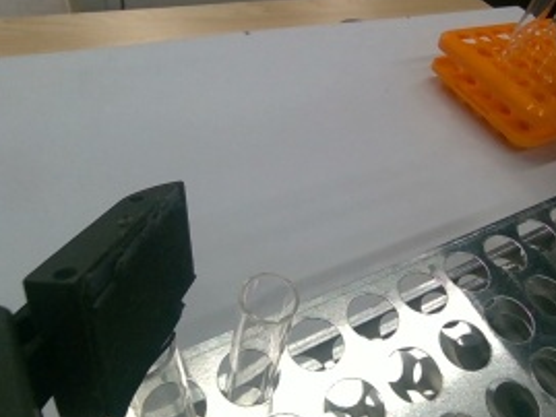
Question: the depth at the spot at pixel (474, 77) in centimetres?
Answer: In camera coordinates, the spot at pixel (474, 77) has a depth of 34.9 cm.

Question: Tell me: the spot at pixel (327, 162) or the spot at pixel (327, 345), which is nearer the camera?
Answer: Out of the spot at pixel (327, 162) and the spot at pixel (327, 345), closest to the camera is the spot at pixel (327, 345).

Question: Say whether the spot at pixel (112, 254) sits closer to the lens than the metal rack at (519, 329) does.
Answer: yep

